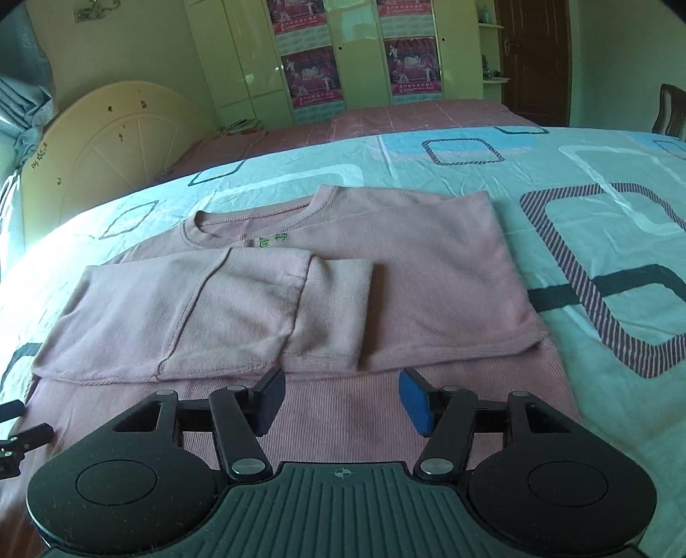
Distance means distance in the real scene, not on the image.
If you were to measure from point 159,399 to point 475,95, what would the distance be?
2767mm

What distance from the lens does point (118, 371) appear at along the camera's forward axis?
0.737 ft

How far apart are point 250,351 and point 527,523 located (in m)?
0.206

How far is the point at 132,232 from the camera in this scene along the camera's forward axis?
44.0cm

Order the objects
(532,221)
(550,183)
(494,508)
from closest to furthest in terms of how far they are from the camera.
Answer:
(494,508) < (532,221) < (550,183)

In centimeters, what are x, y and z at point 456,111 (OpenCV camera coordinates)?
(59.3, -96.8, 140.3)

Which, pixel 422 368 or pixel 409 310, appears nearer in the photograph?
pixel 422 368

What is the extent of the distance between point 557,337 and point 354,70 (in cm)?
245.9

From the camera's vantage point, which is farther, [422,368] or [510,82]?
[510,82]

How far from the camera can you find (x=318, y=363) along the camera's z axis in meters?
0.201

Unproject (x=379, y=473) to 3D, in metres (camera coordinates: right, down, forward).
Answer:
(0.007, 0.035, 0.056)

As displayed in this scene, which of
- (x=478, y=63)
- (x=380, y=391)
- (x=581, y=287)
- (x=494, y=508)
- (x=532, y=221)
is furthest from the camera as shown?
(x=478, y=63)

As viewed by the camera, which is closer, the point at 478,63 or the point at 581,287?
the point at 581,287

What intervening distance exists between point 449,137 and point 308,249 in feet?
1.162

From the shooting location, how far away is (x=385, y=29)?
170.8 cm

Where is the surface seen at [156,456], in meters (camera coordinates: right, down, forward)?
(-0.039, 0.034, 0.053)

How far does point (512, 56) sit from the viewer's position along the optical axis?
204.0 cm

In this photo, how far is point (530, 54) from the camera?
198.8 centimetres

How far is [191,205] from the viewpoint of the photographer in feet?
1.491

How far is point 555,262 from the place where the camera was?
23.9 centimetres

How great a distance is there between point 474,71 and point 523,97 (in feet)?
2.806

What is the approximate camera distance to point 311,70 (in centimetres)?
196.0

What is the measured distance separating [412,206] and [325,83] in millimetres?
2303
